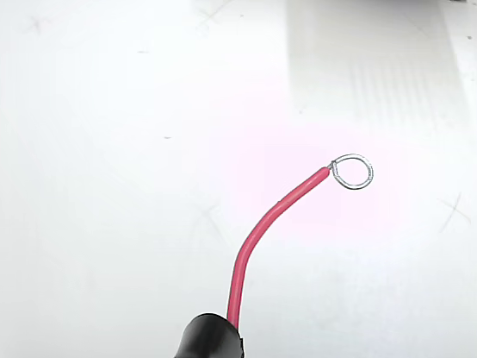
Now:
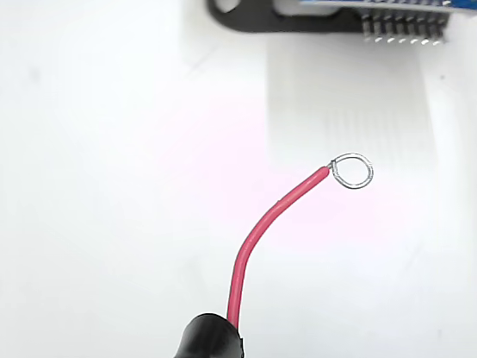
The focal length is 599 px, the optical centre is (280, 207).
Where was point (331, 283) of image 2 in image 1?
[361, 247]
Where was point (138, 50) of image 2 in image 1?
out of view
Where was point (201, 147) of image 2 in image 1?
[216, 99]
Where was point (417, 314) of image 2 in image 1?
[453, 282]
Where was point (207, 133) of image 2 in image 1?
[222, 85]
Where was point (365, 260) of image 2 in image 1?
[397, 223]
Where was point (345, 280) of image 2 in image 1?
[376, 244]
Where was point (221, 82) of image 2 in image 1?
[237, 34]
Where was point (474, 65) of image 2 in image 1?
out of view
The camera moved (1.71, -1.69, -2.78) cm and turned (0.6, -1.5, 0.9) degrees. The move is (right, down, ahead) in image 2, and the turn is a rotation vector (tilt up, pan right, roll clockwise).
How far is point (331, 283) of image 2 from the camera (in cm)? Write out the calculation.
In image 1: (361, 247)
Lens distortion: small
Corrected for the turn = (361, 247) rotated by (-0.6, 1.5, -0.9) degrees = (378, 252)
Disparity in x = 378 - 331 = 47 px
Pixels from centre = 378 - 280 = 98 px
Depth = (focal length * move right - pixels from centre * move ahead) / disparity = (599 * 1.71 - 98 * (-2.78)) / 47 = (1024.29 - (-272.44)) / 47 = 1296.73 / 47 = 27.6 cm
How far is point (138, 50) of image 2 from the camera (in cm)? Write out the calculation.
In image 1: out of view, so can't triangulate
Estimated depth: about 34.3 cm
